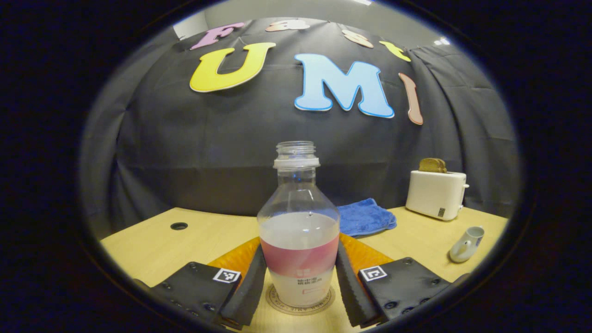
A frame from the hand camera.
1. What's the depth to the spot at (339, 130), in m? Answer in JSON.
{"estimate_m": 0.457}
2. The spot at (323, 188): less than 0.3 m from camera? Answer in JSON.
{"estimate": false}
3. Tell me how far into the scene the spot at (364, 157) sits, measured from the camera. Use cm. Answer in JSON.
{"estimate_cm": 46.8}
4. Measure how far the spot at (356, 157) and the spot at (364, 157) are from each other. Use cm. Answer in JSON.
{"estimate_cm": 3.2}
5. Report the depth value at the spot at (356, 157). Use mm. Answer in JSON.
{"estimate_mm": 466}
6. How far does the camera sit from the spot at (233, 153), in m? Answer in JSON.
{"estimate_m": 0.442}
